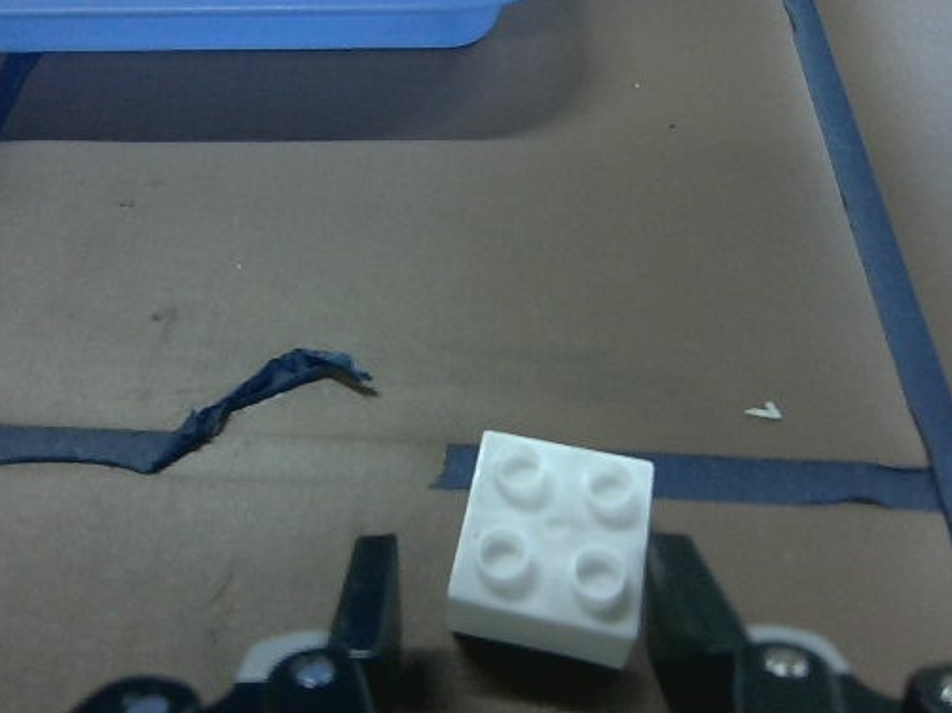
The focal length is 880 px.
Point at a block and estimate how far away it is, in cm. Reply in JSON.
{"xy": [552, 545], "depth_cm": 14.8}
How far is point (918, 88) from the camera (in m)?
0.257
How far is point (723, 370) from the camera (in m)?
0.197
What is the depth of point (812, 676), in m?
0.109
